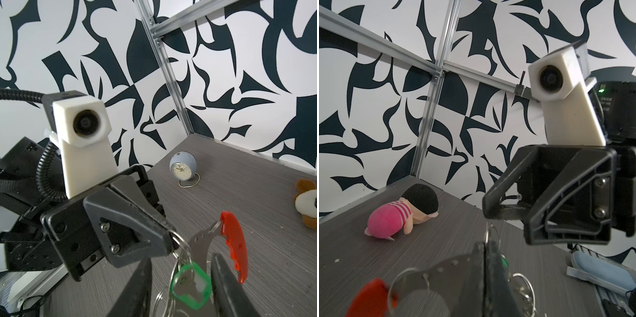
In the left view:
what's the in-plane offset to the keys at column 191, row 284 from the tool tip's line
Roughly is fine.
0 inches right and 1 inch down.
